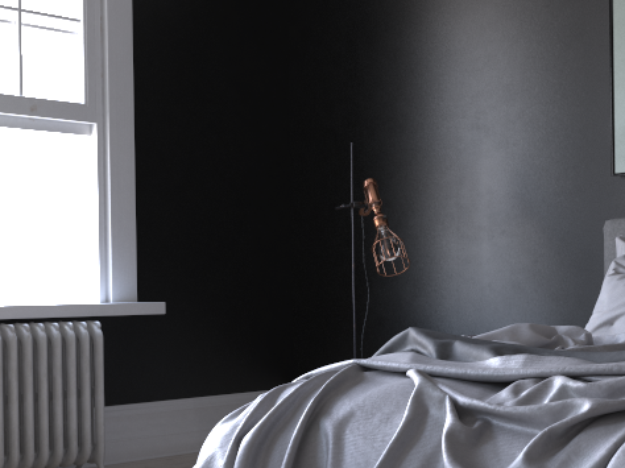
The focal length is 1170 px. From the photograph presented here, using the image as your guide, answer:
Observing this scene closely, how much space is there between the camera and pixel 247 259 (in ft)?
24.2

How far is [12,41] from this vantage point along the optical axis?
6087 millimetres

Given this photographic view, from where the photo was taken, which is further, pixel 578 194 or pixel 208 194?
pixel 208 194

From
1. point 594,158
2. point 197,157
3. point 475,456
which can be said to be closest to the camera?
point 475,456

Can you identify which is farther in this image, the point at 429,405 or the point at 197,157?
the point at 197,157

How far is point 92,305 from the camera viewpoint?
20.1ft

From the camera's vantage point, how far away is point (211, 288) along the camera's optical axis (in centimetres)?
713

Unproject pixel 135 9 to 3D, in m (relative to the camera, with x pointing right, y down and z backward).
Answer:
(-1.03, -1.29, -6.80)

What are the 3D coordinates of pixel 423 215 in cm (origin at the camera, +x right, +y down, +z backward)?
(65, -10, -692)

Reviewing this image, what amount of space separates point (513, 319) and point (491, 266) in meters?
0.33

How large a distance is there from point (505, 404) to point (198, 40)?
14.0 feet

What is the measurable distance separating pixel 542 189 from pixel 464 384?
2840 mm

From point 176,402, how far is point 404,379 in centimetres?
322

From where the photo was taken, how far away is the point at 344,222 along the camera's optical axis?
7.34m

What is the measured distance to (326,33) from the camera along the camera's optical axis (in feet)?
24.6

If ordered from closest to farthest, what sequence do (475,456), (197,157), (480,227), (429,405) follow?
(475,456)
(429,405)
(480,227)
(197,157)

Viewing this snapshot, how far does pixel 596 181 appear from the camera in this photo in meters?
6.16

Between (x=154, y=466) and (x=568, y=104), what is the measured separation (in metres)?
2.97

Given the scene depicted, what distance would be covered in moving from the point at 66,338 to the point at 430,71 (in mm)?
2637

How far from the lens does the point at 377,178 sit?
7.17 meters

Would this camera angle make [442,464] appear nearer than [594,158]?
Yes

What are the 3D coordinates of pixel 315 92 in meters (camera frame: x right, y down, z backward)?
(0.02, -0.90, -7.54)

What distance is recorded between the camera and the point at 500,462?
3.23 m
